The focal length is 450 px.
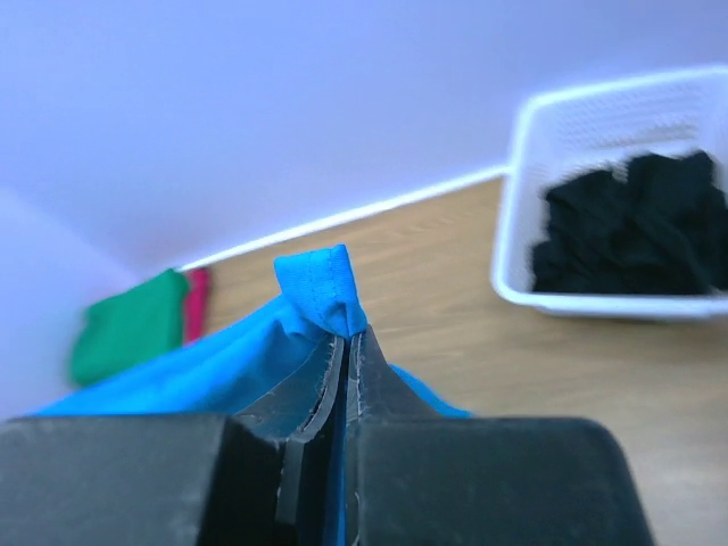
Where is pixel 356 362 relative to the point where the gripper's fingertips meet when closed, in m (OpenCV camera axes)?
(0.003, 0.001, -0.043)

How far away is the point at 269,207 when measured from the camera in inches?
33.34

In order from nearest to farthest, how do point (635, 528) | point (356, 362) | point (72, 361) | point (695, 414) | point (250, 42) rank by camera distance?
point (635, 528), point (356, 362), point (695, 414), point (250, 42), point (72, 361)

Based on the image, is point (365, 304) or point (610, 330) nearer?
point (610, 330)

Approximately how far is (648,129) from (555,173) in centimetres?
13.2

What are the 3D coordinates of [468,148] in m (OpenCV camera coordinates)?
(0.165, -0.207, 0.726)

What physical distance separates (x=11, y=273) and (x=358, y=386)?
3.155 ft

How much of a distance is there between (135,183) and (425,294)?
21.65 inches

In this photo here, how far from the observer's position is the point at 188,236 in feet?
3.013

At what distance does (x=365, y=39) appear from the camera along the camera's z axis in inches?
22.85

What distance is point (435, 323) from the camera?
0.648m

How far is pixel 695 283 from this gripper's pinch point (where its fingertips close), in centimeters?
46.8

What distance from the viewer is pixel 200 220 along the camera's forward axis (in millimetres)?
877

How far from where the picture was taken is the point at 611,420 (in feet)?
1.595

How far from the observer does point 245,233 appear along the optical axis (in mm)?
909

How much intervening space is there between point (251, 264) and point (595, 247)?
622 mm

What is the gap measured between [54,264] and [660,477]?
103.8 cm

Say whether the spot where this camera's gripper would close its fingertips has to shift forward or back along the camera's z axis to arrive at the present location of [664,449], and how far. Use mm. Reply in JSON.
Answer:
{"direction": "forward", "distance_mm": 303}

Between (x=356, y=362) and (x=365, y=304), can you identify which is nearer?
(x=356, y=362)

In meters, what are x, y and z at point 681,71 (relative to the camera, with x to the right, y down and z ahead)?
(0.409, -0.266, 0.575)

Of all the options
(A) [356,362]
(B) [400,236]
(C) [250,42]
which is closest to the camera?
(A) [356,362]

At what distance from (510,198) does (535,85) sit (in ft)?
0.599

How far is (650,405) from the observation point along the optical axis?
478 mm

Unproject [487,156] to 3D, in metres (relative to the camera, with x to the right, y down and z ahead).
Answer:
(0.199, -0.197, 0.739)

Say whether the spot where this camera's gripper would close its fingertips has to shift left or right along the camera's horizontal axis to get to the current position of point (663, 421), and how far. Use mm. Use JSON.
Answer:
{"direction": "right", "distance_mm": 316}

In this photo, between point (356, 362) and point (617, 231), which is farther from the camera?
point (617, 231)

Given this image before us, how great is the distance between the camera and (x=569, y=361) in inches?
21.23
